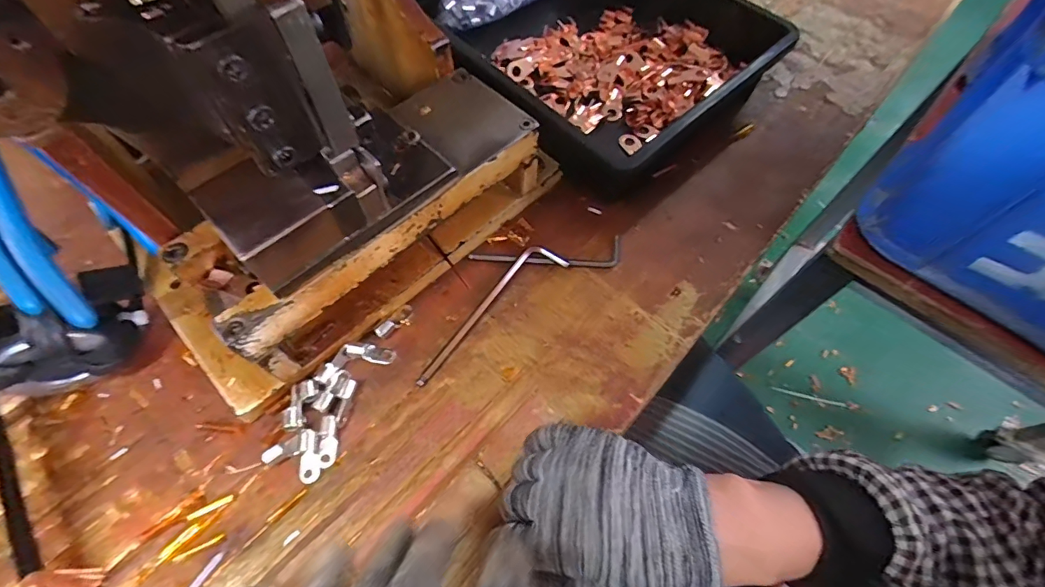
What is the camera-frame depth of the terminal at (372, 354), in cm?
32.8
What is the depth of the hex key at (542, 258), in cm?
36.8
